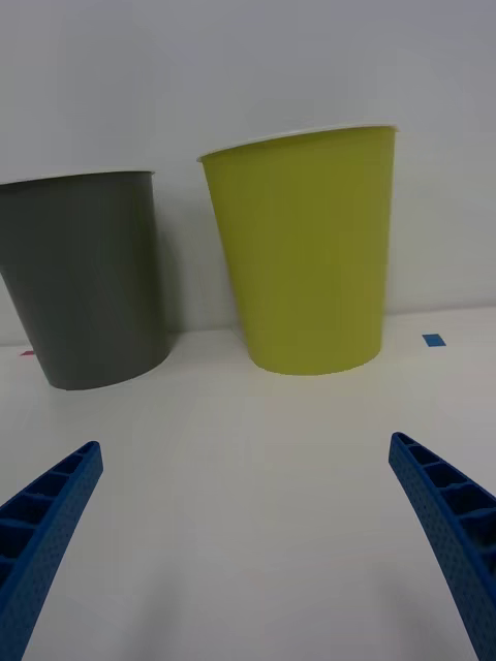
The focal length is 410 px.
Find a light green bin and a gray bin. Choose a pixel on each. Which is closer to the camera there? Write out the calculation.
Light green bin: pixel (305, 259), depth ~ 38.0 cm
Gray bin: pixel (87, 280), depth ~ 42.5 cm
Depths: 38.0 < 42.5
Answer: light green bin
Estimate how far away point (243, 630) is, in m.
0.187
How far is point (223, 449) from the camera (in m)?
0.323
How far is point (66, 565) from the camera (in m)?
0.235
